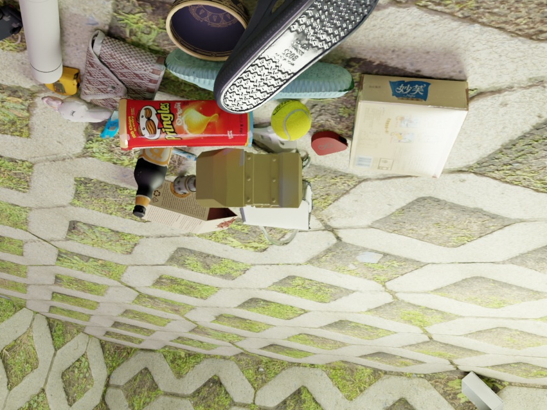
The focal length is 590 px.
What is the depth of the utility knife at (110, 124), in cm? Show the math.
Opposite edges: (117, 111), (103, 138)
True size across the view ≈ 5.8 cm
Apparent size = √((117 − 103)² + (138 − 111)²) = 30 px
Distance = focal length × true size / apparent size = 590 × 5.8 / 30 = 114.1 cm
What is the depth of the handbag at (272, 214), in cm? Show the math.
Opposite edges: (242, 222), (312, 192)
True size across the view ≈ 16.3 cm
Apparent size = √((312 − 242)² + (222 − 192)²) = 76 px
Distance = focal length × true size / apparent size = 590 × 16.3 / 76 = 126.5 cm
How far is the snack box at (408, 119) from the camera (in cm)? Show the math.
Opposite edges: (354, 119), (464, 119)
True size across the view ≈ 17.4 cm
Apparent size = 464 − 354 = 110 px
Distance = focal length × true size / apparent size = 590 × 17.4 / 110 = 93.3 cm
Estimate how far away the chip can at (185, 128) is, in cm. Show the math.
Opposite edges: (118, 124), (251, 124)
True size across the view ≈ 21.9 cm
Apparent size = 251 − 118 = 133 px
Distance = focal length × true size / apparent size = 590 × 21.9 / 133 = 97.2 cm
